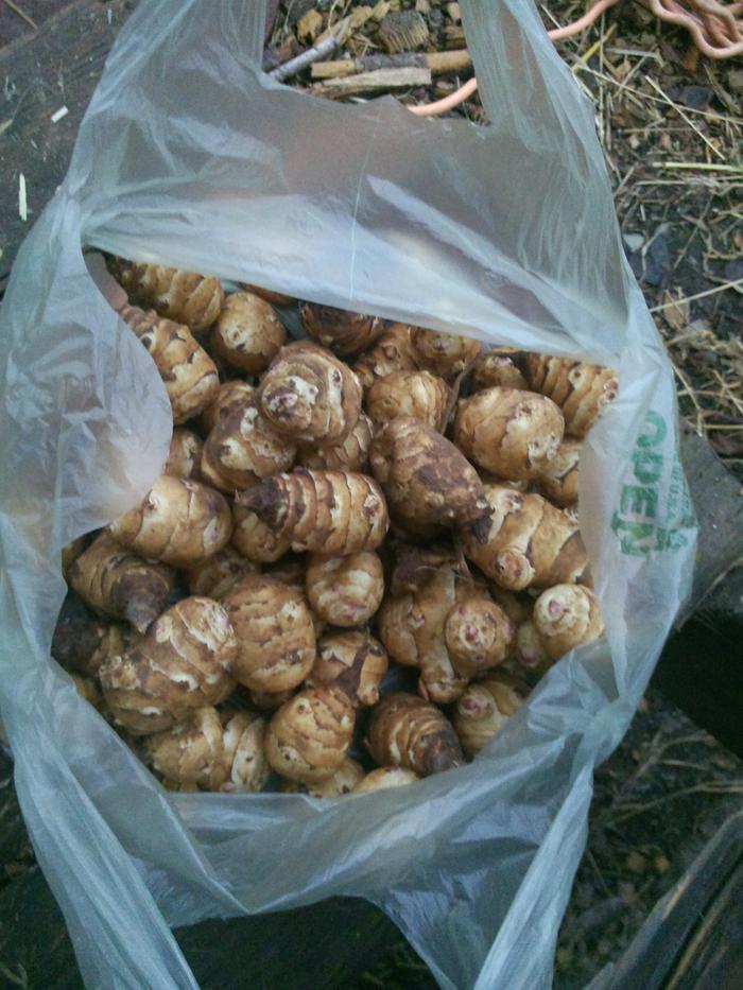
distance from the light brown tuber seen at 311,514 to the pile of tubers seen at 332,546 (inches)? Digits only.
0.8
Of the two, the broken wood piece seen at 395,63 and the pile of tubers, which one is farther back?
broken wood piece
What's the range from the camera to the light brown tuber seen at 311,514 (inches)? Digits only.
26.3
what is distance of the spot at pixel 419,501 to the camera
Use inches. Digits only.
27.1
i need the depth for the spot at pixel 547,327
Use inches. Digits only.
28.4
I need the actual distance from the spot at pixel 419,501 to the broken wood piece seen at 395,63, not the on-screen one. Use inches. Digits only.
16.4
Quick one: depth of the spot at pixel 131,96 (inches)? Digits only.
27.9
